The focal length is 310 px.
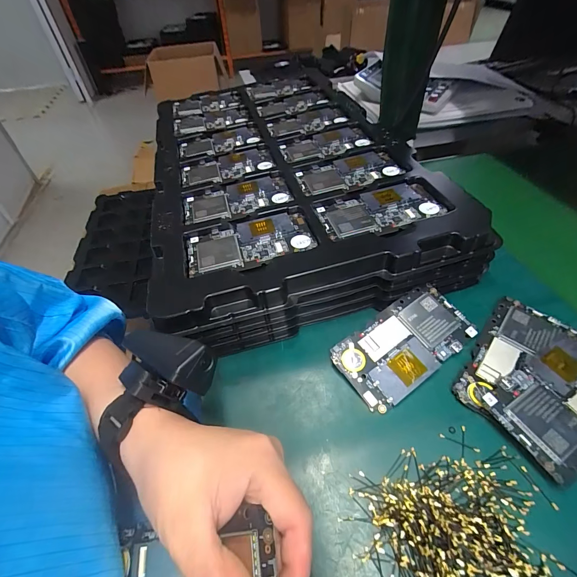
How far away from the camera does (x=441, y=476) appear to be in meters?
0.217

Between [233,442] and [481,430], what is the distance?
191 millimetres

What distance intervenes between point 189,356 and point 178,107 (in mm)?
546

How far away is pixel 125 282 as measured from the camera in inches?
14.67

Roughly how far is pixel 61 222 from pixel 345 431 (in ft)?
7.114

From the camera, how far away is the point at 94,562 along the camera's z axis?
154 mm

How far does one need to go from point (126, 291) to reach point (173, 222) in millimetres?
101

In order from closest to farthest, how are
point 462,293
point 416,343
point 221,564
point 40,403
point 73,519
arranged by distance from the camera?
point 221,564
point 73,519
point 40,403
point 416,343
point 462,293

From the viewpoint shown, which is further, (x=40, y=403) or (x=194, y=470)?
(x=40, y=403)

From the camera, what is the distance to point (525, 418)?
8.82 inches

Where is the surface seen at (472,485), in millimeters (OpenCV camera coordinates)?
(126, 135, 211)

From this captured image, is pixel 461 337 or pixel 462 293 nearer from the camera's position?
pixel 461 337

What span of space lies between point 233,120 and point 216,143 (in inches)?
3.16

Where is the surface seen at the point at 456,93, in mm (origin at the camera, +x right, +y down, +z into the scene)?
(316, -366, 576)

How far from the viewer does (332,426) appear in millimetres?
246

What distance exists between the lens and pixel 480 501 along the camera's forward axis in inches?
8.05

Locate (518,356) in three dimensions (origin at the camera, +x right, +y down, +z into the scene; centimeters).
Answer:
(19.7, 5.9, 26.4)

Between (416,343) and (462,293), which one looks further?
(462,293)

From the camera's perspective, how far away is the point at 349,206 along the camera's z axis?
34.1 cm

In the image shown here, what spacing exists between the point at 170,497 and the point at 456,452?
0.646ft

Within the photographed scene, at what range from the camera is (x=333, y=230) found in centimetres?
31.5

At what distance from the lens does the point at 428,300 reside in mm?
293

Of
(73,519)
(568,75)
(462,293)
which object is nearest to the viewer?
(73,519)
